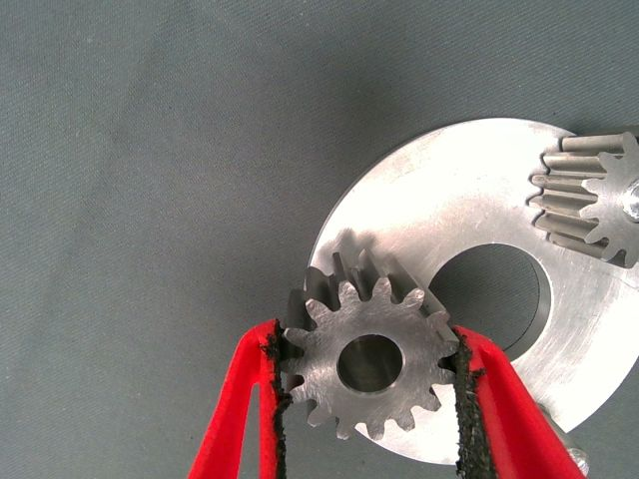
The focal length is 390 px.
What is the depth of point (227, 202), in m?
0.134
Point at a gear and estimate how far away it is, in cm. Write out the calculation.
Position in the image: (380, 338)
Opposite edges: (337, 436), (401, 272)
Size in the image = sqrt((401 - 337)^2 + (436 - 272)^2) = 176 px
Actual size ≈ 4.4 cm
Distance from the camera = focal length * actual size / size in the image = 390 * 4.4 / 176 = 9.8 cm
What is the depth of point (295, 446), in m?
0.157
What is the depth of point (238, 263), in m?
0.139
